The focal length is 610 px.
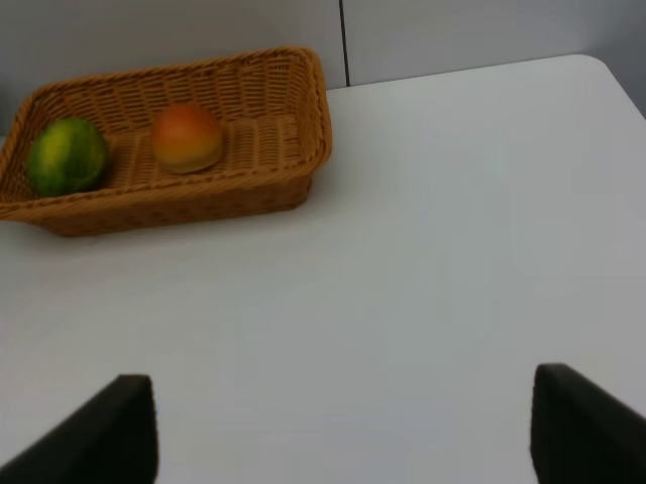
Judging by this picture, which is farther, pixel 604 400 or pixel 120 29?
pixel 120 29

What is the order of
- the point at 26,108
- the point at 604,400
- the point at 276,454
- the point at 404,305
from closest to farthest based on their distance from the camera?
the point at 604,400, the point at 276,454, the point at 404,305, the point at 26,108

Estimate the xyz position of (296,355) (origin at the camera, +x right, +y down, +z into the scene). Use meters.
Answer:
(-0.018, 0.079, 0.437)

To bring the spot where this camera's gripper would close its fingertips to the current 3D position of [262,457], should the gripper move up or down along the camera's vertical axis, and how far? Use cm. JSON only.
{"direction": "down", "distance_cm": 10.3}

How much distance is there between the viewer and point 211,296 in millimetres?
485

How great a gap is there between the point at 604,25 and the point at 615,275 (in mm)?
318

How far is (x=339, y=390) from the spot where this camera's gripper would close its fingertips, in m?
0.301

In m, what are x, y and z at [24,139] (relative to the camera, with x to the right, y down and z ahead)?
(-0.282, -0.101, 0.585)

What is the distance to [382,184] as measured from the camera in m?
0.553

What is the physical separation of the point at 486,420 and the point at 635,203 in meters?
0.237

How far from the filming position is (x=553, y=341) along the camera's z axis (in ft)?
1.374

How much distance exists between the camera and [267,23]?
612 mm

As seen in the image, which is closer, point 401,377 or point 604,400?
point 604,400

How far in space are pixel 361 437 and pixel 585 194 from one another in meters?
0.284

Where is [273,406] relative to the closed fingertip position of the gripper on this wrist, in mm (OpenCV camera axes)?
(-37, 78, 291)

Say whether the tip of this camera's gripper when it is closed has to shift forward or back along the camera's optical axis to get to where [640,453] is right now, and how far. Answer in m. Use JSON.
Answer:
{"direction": "back", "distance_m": 0.036}

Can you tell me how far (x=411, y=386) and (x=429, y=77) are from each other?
14.95 inches

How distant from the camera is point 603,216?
0.492m

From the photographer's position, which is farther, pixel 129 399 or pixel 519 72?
pixel 519 72

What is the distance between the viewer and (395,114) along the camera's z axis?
62.3cm

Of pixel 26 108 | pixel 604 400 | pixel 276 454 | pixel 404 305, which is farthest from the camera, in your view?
pixel 26 108

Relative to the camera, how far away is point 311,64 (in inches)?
23.08

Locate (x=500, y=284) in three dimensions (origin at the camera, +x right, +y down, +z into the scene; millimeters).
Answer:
(134, 29, 458)

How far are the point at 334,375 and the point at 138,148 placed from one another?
332 mm

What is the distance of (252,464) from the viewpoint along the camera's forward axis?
15.17 inches

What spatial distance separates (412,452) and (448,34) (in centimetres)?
43.5

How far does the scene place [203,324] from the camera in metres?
0.467
